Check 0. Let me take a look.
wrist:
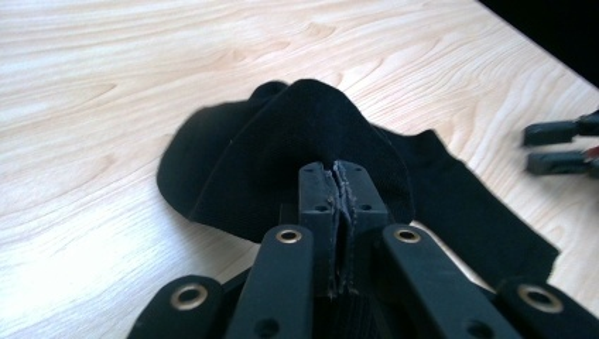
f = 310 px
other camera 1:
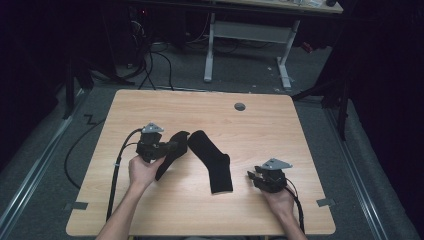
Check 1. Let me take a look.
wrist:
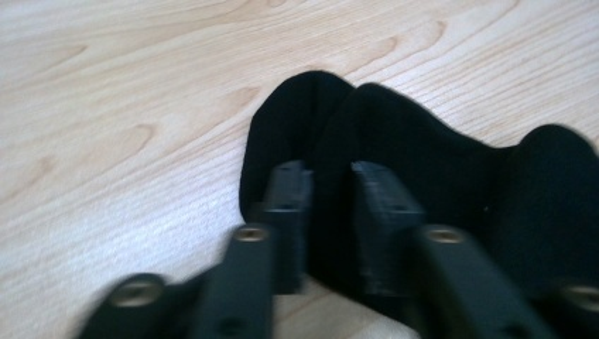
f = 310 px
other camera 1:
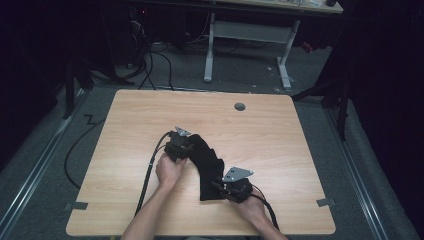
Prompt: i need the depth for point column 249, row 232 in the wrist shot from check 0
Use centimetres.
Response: 13.8

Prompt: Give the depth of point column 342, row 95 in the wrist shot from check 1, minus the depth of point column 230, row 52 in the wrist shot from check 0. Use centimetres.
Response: -14.0

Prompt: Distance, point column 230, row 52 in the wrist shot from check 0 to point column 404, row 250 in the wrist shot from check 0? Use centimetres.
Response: 25.5

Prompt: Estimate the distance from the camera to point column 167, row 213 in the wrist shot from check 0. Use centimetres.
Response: 18.4

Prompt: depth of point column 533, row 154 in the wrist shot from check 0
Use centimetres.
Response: 27.5

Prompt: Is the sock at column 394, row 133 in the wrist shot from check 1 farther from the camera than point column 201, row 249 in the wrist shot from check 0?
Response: no

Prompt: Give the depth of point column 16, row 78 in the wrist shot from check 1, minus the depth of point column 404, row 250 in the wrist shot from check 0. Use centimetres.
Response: 7.4

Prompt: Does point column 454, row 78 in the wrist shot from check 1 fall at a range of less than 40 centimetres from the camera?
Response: yes

